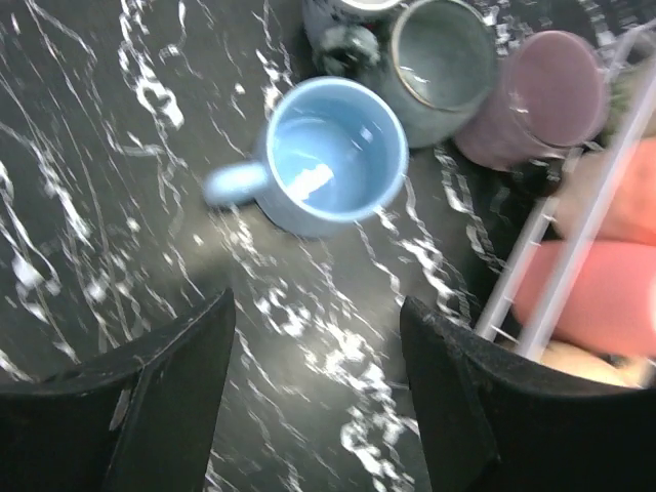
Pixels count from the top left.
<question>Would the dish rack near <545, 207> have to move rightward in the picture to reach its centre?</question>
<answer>no</answer>
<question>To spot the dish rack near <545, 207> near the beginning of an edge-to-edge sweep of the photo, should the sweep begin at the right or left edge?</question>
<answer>right</answer>
